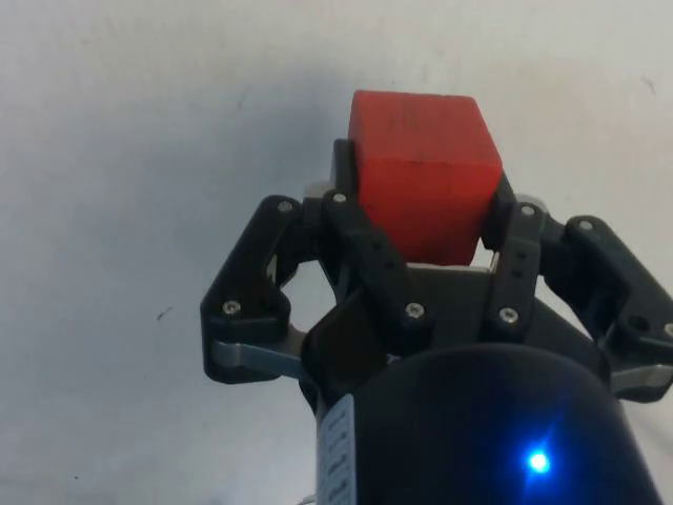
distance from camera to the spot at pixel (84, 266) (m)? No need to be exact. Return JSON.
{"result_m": 0.42}
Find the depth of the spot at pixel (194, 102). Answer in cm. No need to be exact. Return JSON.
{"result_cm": 35}
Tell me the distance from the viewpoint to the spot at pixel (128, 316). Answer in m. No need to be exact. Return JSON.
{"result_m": 0.45}
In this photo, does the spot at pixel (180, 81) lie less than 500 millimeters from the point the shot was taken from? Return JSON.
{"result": true}
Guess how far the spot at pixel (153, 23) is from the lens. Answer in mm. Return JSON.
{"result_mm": 323}
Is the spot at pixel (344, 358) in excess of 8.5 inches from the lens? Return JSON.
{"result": false}
